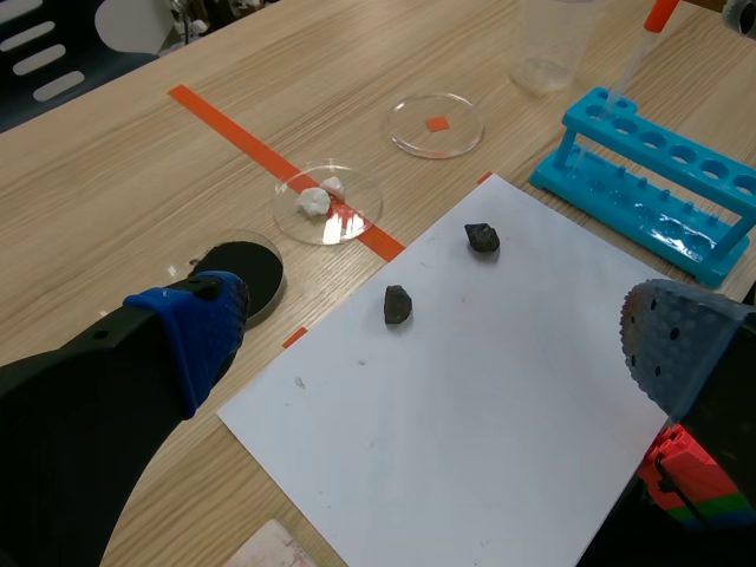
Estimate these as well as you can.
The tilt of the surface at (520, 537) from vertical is 89°.
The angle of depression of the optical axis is 56°.
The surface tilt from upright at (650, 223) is 87°.
